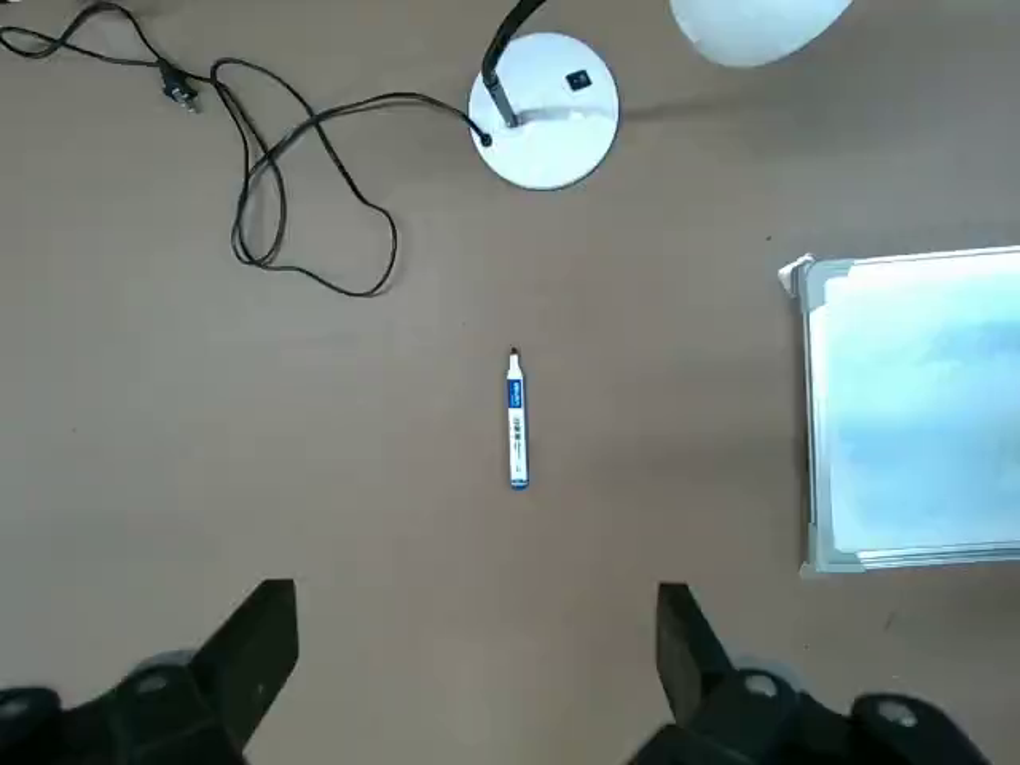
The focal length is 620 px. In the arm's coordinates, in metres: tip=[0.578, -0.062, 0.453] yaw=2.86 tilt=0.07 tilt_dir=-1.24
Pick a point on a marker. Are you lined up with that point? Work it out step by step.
Marker: pixel (515, 416)
Going straight down, the gripper lands at: (530, 410)
Gap right in the image ≈ -0.014 m
Gap up in the image ≈ -0.005 m
Image right, in the arm's axes = (cos(yaw), sin(yaw)) = (cos(2.86), sin(2.86)) = (-0.961, 0.278)
Image up, in the arm's axes = (-sin(yaw), cos(yaw)) = (-0.278, -0.961)
Move = gap right · image right + gap up · image up = -0.014 · (-0.961, 0.278) + (-0.005) · (-0.278, -0.961) = (0.015, 0.001) m
Goal = tip + move = (0.578, -0.062) + (0.015, 0.001) = (0.593, -0.061) m
Length of the move = √(0.015² + 0.001²) = 0.015 m
Lined up (within 0.02 m)? 0.015 < 0.02, so yes
